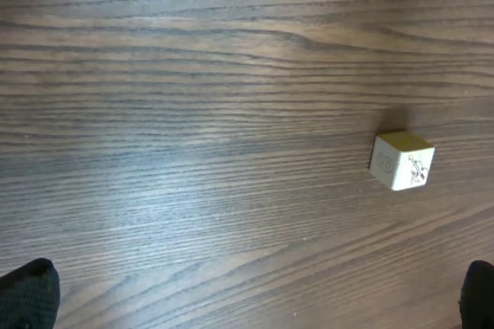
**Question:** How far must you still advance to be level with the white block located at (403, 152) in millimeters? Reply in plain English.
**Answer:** About 157 mm.

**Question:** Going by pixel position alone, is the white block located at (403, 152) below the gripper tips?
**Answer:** No.

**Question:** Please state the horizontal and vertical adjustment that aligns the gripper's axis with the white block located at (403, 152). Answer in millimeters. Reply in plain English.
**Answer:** Go 100 mm to the right and 44 mm down.

